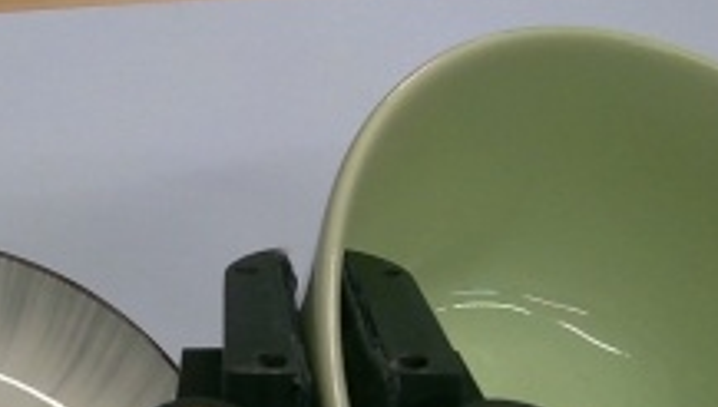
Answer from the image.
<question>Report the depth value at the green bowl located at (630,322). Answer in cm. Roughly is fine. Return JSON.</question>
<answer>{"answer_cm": 18}</answer>
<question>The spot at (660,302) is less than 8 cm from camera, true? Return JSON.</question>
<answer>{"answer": false}</answer>
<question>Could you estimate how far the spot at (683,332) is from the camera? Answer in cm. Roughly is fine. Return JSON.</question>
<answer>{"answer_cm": 18}</answer>
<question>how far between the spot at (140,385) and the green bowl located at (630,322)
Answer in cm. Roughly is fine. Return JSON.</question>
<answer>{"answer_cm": 12}</answer>
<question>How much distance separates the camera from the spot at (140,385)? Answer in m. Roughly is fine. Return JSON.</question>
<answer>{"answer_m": 0.18}</answer>
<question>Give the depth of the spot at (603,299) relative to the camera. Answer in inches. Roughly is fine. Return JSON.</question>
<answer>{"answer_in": 7}</answer>
